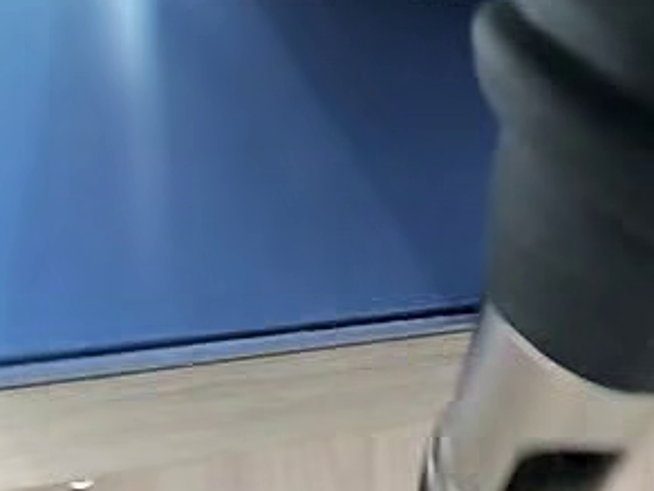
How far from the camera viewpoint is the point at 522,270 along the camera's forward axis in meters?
0.08

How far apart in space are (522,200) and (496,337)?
20mm

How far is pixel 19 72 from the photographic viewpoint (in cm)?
10.6

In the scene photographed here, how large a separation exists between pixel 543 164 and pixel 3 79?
0.07m

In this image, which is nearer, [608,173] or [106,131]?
[608,173]

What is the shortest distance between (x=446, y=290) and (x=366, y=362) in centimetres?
1.9

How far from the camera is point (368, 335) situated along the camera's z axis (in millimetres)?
103

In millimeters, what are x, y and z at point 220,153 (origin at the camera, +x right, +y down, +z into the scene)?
(-14, -12, 103)

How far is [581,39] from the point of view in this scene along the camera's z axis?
2.43 inches

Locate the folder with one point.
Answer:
[101,149]

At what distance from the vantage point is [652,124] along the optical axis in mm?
60

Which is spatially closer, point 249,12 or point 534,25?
point 534,25

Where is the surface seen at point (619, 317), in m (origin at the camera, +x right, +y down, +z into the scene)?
(0.032, 0.008, 0.073)

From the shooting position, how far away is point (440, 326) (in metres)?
0.10

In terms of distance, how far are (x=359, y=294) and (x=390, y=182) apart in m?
0.02

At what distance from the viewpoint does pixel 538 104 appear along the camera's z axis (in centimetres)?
6.5

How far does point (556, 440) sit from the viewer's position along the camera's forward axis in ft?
0.28
